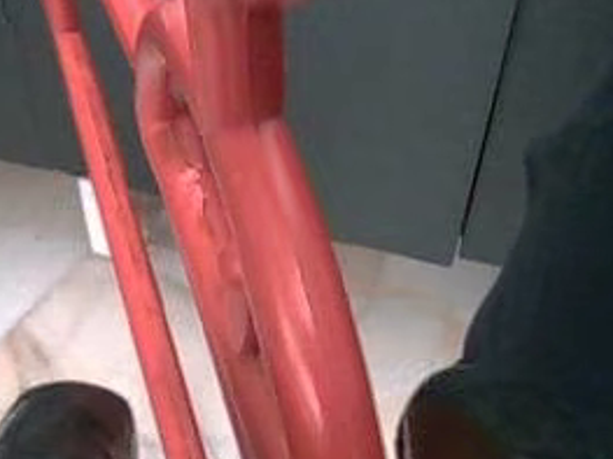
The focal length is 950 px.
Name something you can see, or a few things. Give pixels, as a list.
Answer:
- red hanger (273, 334)

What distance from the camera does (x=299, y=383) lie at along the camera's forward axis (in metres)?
0.078

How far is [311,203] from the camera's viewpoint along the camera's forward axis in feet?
0.272

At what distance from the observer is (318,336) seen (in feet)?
0.259

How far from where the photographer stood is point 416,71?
657mm

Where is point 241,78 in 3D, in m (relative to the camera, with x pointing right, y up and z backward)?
(-0.006, 0.012, -0.079)

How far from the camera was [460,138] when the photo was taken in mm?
689

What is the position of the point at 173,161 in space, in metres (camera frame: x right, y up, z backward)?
(-0.019, 0.009, -0.130)

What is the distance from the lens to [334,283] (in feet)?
0.268

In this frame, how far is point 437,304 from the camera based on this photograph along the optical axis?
3.367ft

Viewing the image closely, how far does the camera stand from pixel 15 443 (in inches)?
2.98
